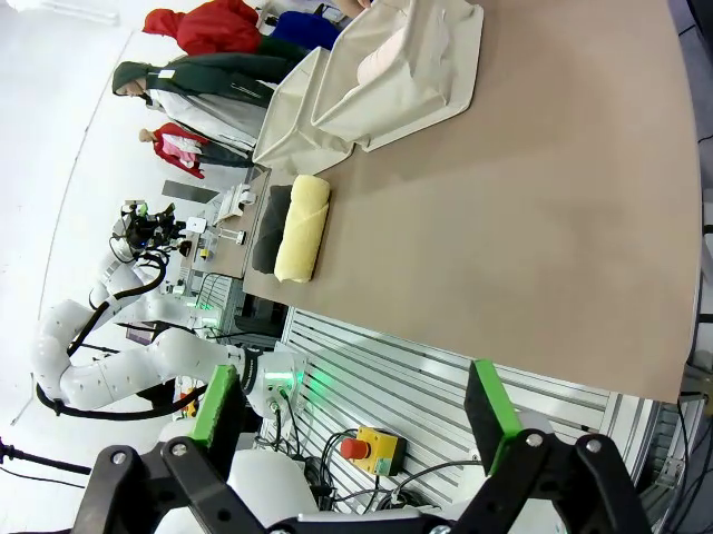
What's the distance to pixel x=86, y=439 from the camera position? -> ~351.8 cm
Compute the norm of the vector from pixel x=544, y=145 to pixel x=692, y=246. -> ~20.3 cm
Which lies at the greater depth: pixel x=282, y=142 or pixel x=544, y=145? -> Pixel x=282, y=142
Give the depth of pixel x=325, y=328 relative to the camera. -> ~101.1 cm
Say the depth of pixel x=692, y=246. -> ~24.1 cm
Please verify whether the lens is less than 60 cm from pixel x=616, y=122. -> Yes
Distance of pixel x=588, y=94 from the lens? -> ~35.0 cm
